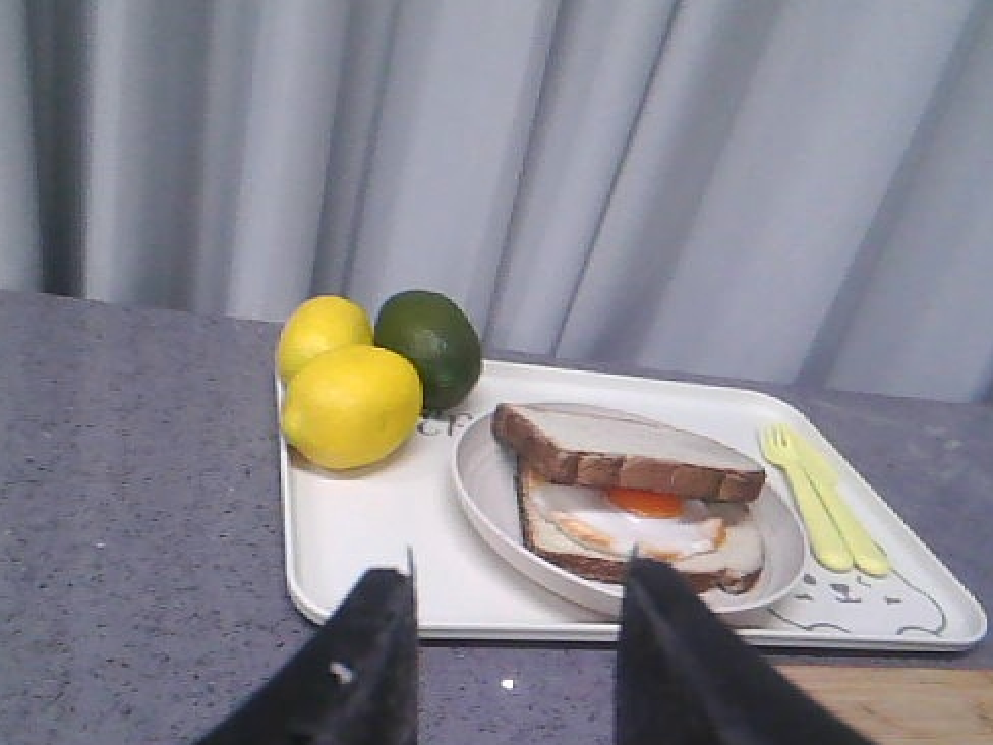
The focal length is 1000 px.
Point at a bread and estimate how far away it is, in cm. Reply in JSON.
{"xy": [587, 448], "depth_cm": 50.2}
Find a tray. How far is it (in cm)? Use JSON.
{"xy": [387, 511], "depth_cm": 52.5}
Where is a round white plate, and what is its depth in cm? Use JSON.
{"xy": [483, 469], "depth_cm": 58.2}
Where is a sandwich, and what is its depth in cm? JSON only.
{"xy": [615, 485], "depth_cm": 50.7}
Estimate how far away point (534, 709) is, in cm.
42.9
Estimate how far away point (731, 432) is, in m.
0.702
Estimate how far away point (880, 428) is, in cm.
77.8
